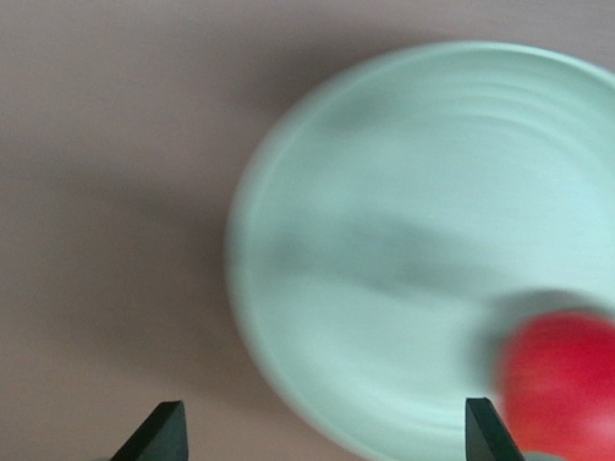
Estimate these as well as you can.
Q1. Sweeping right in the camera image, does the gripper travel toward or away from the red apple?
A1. toward

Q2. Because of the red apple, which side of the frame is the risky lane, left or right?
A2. right

